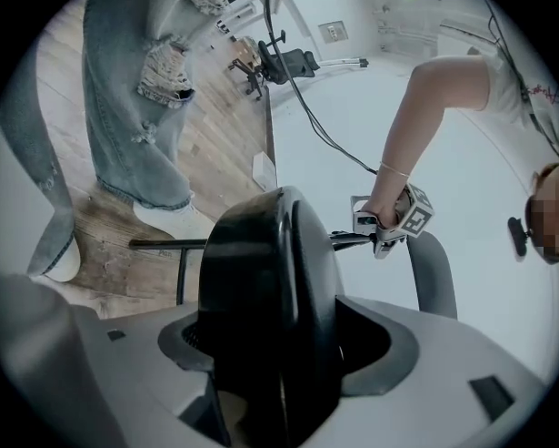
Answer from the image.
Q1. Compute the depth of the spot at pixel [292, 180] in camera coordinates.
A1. Approximately 913 millimeters.

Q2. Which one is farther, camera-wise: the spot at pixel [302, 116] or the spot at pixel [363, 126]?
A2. The spot at pixel [302, 116].

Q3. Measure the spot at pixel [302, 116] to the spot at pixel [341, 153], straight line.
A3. Approximately 700 millimeters.

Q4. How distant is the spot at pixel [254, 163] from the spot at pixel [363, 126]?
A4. Approximately 875 millimeters.

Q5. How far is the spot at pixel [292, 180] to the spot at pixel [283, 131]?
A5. Approximately 647 millimeters.

